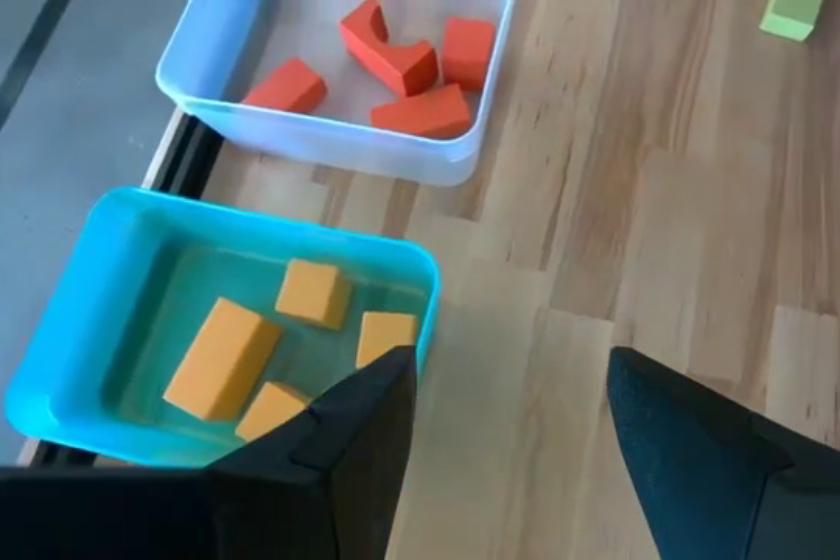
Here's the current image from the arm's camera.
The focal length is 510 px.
On which side should I place a label so it sits over the green block located at column 798, row 28, left or right?
Right
Which piece, left or right, would the orange cuboid block located at column 469, row 33 land in if the picture were sliced top to bottom at a point between the orange cuboid block located at column 469, row 33 and the green block located at column 798, row 28?
Left
Where should a robot be, left or right of the teal bin located at column 171, row 251, to pull it away from the side edge of the picture it's nearest?
Right
